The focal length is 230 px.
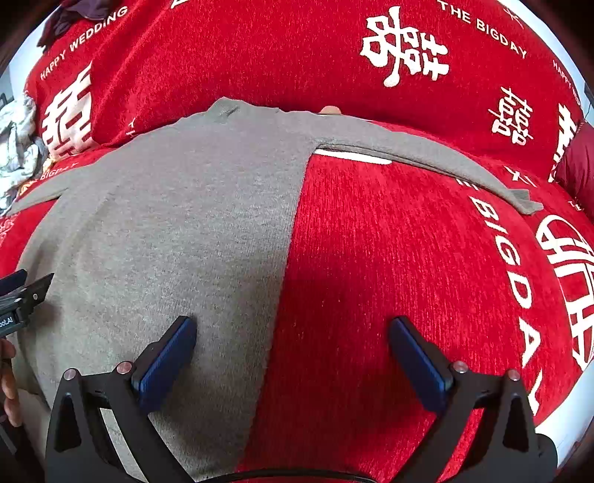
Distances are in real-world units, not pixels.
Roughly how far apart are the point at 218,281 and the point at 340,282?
2.63 inches

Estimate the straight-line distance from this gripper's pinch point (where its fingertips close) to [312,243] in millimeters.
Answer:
45

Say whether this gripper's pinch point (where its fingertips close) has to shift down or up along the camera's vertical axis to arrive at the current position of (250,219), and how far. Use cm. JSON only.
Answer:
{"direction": "up", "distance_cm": 6.0}

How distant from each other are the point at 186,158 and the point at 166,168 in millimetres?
25

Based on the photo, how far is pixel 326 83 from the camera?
0.321 meters

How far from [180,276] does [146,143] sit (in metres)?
0.281

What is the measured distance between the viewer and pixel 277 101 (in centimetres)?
35.6

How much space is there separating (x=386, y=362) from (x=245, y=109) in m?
0.415

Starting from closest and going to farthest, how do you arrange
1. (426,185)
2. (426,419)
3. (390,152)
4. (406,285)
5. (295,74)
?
(426,419) → (406,285) → (426,185) → (390,152) → (295,74)

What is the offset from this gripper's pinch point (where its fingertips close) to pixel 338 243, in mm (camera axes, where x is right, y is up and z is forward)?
(27, 43, 8)

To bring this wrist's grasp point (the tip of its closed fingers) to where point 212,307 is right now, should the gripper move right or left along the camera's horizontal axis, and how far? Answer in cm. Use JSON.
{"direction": "left", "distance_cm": 4.2}

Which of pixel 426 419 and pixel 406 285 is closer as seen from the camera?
pixel 426 419

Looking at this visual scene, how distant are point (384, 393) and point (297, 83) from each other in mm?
438

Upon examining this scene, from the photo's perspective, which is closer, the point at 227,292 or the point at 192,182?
the point at 227,292

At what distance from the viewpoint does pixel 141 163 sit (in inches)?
8.80

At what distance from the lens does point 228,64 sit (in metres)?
0.297

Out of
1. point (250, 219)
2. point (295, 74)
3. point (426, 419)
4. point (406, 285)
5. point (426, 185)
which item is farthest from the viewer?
point (295, 74)

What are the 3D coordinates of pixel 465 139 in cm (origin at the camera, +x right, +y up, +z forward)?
(37.9, 25.0, 34.5)

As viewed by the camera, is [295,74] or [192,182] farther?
[295,74]

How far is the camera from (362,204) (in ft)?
0.526

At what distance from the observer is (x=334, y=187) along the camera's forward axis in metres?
0.174

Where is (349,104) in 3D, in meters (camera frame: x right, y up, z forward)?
(0.109, 0.279, 0.354)

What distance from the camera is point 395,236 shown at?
0.140 metres

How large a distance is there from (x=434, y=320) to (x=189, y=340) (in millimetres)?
125

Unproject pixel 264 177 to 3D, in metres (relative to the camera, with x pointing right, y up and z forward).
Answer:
(-0.023, 0.064, 0.185)

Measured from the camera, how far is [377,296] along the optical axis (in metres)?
0.114

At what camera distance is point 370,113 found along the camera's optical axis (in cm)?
36.4
